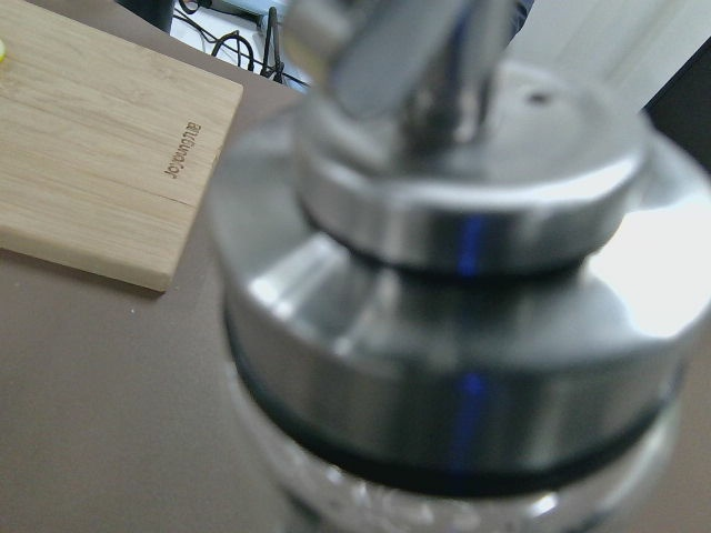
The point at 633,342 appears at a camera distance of 8.9 inches.
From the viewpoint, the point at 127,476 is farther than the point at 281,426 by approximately 1.4 inches.
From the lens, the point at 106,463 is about 9.4 inches away.
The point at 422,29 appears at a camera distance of 7.0 inches.
